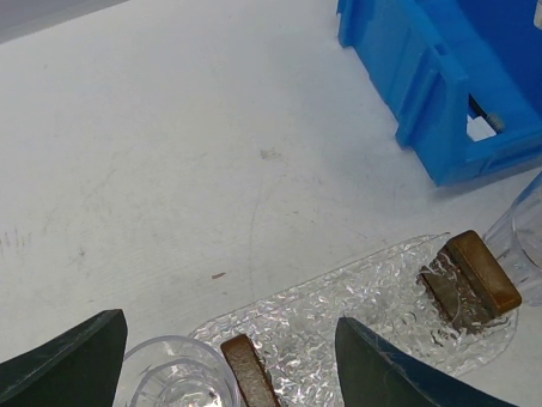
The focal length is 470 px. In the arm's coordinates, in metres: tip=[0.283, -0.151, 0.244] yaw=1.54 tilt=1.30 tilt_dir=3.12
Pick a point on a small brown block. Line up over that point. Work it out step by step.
Small brown block: at (239, 352)
Spot straight below the gripper: (246, 397)
Gap right in the image ≈ -0.004 m
Gap up in the image ≈ 0.027 m
Image right, in the arm's axes = (cos(yaw), sin(yaw)) = (cos(1.54), sin(1.54)) = (0.031, 1.000)
Image up, in the arm's axes = (-sin(yaw), cos(yaw)) = (-1.000, 0.031)
Move = gap right × image right + gap up × image up = -0.004 × (0.031, 1.000) + 0.027 × (-1.000, 0.031) = (-0.027, -0.003) m
Goal = tip + move = (0.283, -0.151) + (-0.027, -0.003) = (0.256, -0.154) m
Distance to move = √((-0.027)² + (-0.003)²) = 0.027 m
Lined up already (within 0.02 m)? 0.027 ≥ 0.02, so no
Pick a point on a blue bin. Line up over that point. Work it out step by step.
Blue bin: at (439, 43)
Spot straight below the gripper: (246, 397)
Gap right in the image ≈ 0.139 m
Gap up in the image ≈ 0.246 m
Image right, in the arm's axes = (cos(yaw), sin(yaw)) = (cos(1.54), sin(1.54)) = (0.031, 1.000)
Image up, in the arm's axes = (-sin(yaw), cos(yaw)) = (-1.000, 0.031)
Move = gap right × image right + gap up × image up = 0.139 × (0.031, 1.000) + 0.246 × (-1.000, 0.031) = (-0.242, 0.147) m
Goal = tip + move = (0.283, -0.151) + (-0.242, 0.147) = (0.041, -0.004) m
Distance to move = √((-0.242)² + 0.147²) = 0.283 m
Lined up already (within 0.02 m)? 0.283 ≥ 0.02, so no
